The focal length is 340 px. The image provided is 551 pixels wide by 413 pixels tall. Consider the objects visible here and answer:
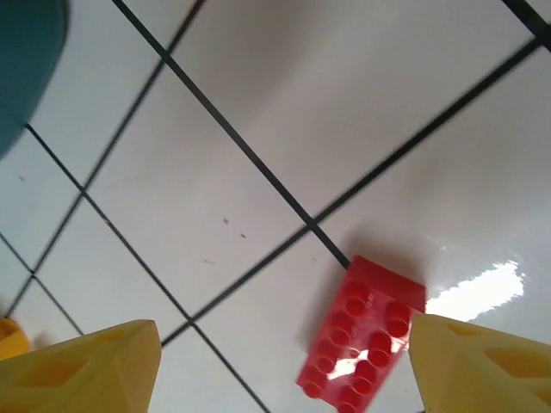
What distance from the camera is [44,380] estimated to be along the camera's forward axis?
0.221 feet

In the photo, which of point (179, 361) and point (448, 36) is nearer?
point (448, 36)

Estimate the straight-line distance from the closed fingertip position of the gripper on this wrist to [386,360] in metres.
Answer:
0.060

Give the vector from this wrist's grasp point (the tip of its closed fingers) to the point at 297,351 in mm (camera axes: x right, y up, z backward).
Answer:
(9, -37, -79)

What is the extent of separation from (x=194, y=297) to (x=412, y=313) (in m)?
0.117

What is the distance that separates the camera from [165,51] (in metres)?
0.152

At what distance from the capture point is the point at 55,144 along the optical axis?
19.8 centimetres

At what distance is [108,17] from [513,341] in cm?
19.6

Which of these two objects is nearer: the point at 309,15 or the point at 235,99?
the point at 309,15

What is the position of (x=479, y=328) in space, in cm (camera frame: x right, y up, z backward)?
(4.7, -2.7, -7.8)

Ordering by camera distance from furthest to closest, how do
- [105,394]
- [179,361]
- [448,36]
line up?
[179,361]
[448,36]
[105,394]

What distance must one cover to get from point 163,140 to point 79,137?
0.059m

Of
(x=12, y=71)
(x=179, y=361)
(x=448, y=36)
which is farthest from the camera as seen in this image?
(x=179, y=361)

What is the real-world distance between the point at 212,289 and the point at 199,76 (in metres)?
0.107

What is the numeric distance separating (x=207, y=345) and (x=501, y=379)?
167 mm

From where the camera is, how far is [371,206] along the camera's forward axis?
0.136 metres

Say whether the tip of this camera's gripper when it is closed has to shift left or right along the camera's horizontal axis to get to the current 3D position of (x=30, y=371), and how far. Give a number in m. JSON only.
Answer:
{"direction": "left", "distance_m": 0.050}

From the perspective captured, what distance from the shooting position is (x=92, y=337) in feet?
0.254

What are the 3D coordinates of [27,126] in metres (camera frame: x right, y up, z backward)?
(-0.149, 0.051, -0.203)

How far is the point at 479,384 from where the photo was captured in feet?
0.205

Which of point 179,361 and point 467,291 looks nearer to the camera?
point 467,291

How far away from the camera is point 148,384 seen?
86mm

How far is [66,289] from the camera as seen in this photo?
0.237 metres

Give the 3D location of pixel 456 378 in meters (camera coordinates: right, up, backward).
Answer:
(0.038, -0.035, -0.070)

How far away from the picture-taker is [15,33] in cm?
14.3

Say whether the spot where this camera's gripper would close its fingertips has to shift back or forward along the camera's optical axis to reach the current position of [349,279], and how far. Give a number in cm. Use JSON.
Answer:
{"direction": "forward", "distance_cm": 3.6}

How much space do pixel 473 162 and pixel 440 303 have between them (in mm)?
58
